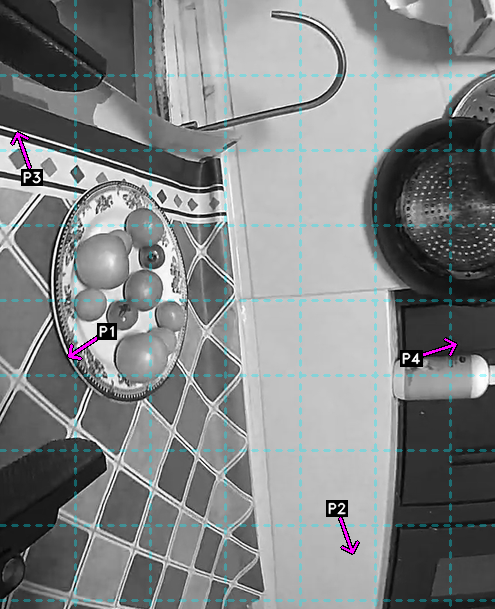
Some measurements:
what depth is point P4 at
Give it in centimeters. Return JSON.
{"estimate_cm": 57.2}

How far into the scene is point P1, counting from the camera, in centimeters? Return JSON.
{"estimate_cm": 32.8}

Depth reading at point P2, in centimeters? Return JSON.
{"estimate_cm": 59.8}

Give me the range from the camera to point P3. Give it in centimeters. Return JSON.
{"estimate_cm": 28.9}

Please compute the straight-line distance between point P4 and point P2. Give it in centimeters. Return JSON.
{"estimate_cm": 36.8}

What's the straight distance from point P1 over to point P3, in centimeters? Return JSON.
{"estimate_cm": 19.0}

